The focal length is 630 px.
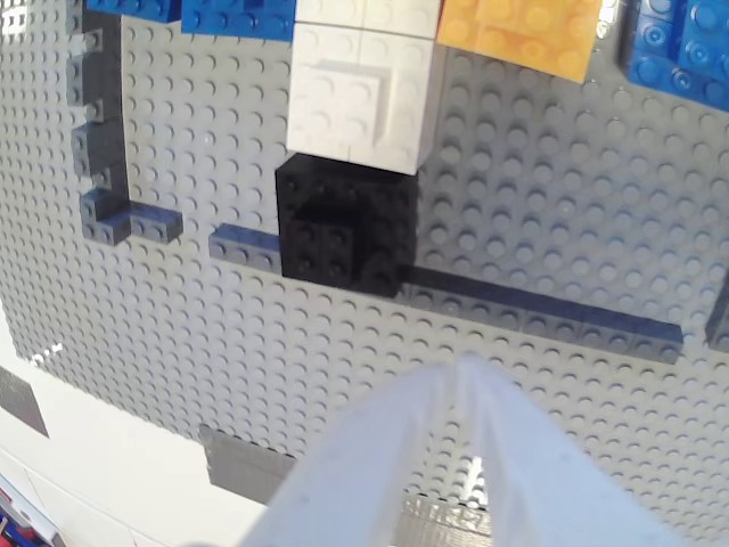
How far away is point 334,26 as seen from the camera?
0.128 meters

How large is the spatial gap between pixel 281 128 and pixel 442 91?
0.047 m

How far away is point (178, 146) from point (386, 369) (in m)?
0.099

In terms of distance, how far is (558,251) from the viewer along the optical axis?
0.534 feet

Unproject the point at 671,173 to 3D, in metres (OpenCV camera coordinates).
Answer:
(0.068, -0.019, 0.142)

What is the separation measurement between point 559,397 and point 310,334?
3.31 inches

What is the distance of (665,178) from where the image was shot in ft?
0.469

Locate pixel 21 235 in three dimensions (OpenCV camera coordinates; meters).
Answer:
(-0.176, -0.007, 0.237)

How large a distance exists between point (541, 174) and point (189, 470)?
227mm

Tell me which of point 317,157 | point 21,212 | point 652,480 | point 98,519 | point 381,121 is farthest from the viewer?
point 98,519

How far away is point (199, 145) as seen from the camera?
0.598 ft

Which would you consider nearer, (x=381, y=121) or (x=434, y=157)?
(x=381, y=121)

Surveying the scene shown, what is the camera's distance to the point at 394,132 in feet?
0.451

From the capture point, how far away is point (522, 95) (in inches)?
5.73

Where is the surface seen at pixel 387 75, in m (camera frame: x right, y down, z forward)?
(-0.003, -0.037, 0.131)

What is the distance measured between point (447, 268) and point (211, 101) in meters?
0.085

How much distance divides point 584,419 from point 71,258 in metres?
0.211

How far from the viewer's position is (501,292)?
0.560 feet

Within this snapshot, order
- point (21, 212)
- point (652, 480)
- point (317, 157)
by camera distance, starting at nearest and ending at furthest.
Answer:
point (317, 157), point (652, 480), point (21, 212)

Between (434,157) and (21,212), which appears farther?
(21,212)

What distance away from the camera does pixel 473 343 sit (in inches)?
7.28

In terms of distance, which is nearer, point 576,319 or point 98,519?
point 576,319

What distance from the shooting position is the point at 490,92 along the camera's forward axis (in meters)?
0.147
